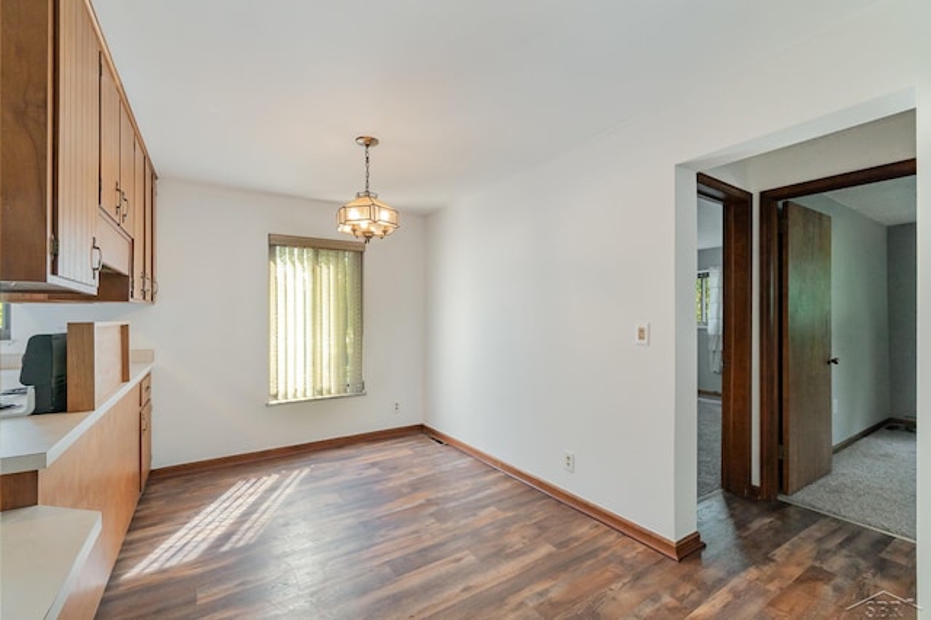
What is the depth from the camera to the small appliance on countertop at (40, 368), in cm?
179.0
